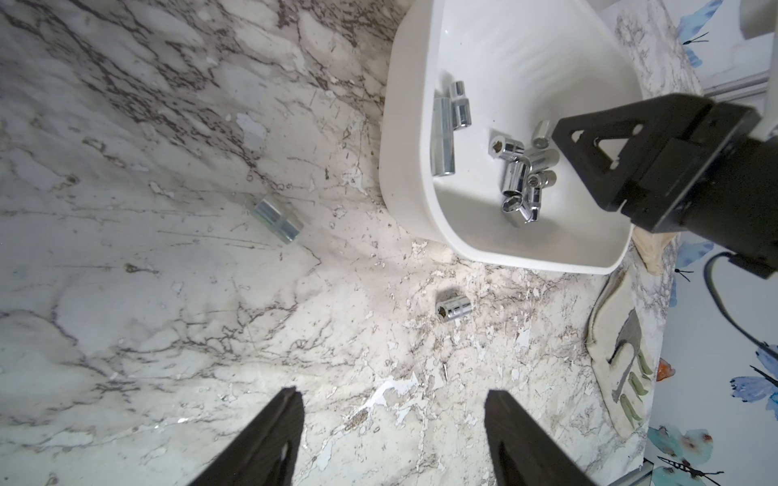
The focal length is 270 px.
1. With respect to the TCP, which is closer, the matt silver socket located at column 278, row 220 or the short chrome socket located at column 452, row 309? Answer in a sentence.
The hand is nearer to either the matt silver socket located at column 278, row 220 or the short chrome socket located at column 452, row 309, and that one is the matt silver socket.
